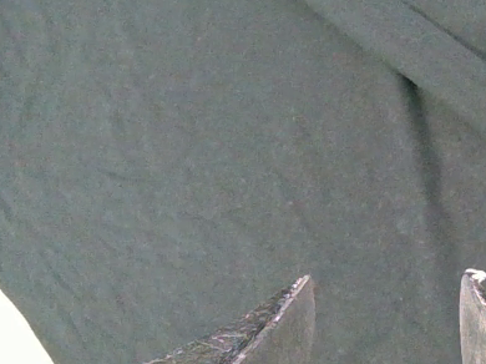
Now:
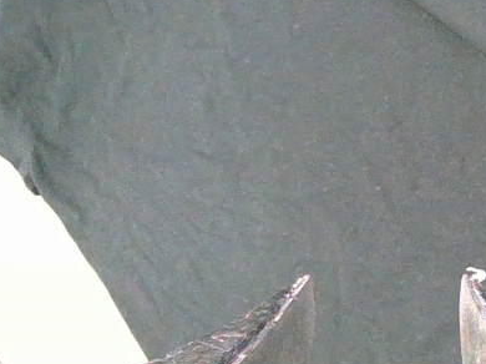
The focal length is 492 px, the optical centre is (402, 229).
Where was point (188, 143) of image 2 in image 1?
[99, 164]
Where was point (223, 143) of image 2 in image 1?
[135, 163]
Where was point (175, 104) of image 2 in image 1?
[82, 123]
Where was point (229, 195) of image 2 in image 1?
[144, 216]
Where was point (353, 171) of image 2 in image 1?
[265, 186]
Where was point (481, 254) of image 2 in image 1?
[394, 264]
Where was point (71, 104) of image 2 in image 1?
out of view
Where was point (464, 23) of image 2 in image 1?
[361, 32]
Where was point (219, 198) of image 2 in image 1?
[135, 220]
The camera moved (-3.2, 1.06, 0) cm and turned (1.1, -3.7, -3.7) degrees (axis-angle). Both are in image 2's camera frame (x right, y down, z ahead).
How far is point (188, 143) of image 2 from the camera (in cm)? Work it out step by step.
In image 1: (99, 164)
Lens distortion: small
Corrected for the turn = (99, 164) rotated by (-1.1, 3.7, 3.7) degrees = (146, 158)
Parallax in x = 146 − 188 = -42 px
Pixels from centre = 146 − 402 = -256 px
Depth = (focal length × move right − pixels from centre × move ahead) ÷ parallax = (492 × (-3.2) − (-256) × 0) ÷ (-42) = (-1574.4 − 0) ÷ (-42) = -1574.4 ÷ (-42) = 37.5 cm
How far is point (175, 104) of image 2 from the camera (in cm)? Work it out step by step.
In image 1: (82, 123)
Lens distortion: small
Corrected for the turn = (82, 123) rotated by (-1.1, 3.7, 3.7) degrees = (133, 118)
Parallax in x = 133 − 175 = -42 px
Pixels from centre = 133 − 402 = -269 px
Depth = (focal length × move right − pixels from centre × move ahead) ÷ parallax = (492 × (-3.2) − (-269) × 0) ÷ (-42) = (-1574.4 − 0) ÷ (-42) = -1574.4 ÷ (-42) = 37.5 cm
